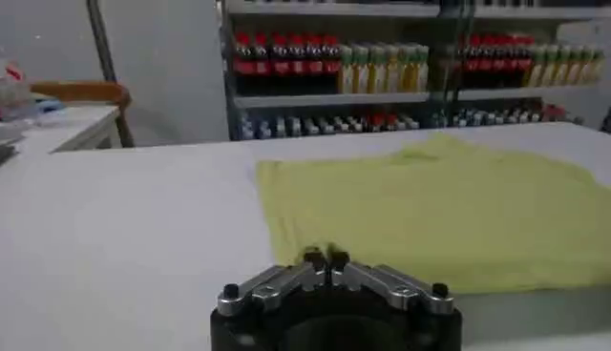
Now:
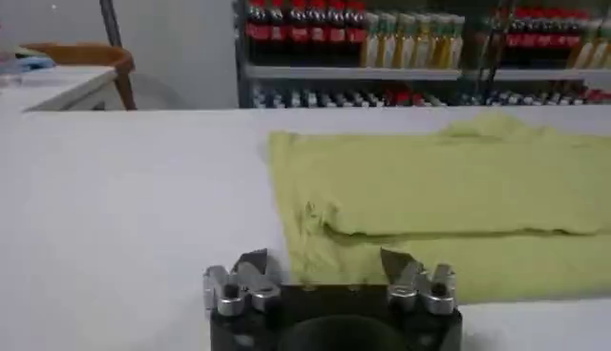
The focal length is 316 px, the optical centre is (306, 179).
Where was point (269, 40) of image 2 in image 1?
[254, 74]
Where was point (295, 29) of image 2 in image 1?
[277, 63]
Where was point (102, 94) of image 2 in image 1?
[107, 131]
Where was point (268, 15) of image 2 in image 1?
[253, 52]
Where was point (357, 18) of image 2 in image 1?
[333, 51]
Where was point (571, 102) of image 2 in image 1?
[529, 117]
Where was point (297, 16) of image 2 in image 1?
[279, 52]
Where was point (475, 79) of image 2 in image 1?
[442, 100]
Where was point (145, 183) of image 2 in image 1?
[163, 206]
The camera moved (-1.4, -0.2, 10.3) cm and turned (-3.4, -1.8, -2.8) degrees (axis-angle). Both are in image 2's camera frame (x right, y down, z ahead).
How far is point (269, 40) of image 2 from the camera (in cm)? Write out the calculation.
In image 1: (254, 74)
Lens distortion: small
Corrected for the turn = (254, 74) rotated by (3.4, 1.8, 2.8) degrees = (269, 51)
Shift in y = 51 - 40 = 11 px
Pixels from centre = 51 - 179 = -128 px
Depth = (focal length * move down - pixels from centre * move ahead) / shift = (316 * (-0.2) - (-128) * 10.3) / 11 = (-63.2 - (-1318.4)) / 11 = 1255.2 / 11 = 114.1 cm
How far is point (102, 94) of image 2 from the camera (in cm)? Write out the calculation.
In image 1: (107, 131)
Lens distortion: small
Corrected for the turn = (107, 131) rotated by (3.4, 1.8, 2.8) degrees = (121, 103)
Shift in x = 121 - 102 = 19 px
Pixels from centre = 121 - 306 = -185 px
Depth = (focal length * move right - pixels from centre * move ahead) / shift = (316 * (-1.4) - (-185) * 10.3) / 19 = (-442.4 - (-1905.5)) / 19 = 1463.1 / 19 = 77.0 cm
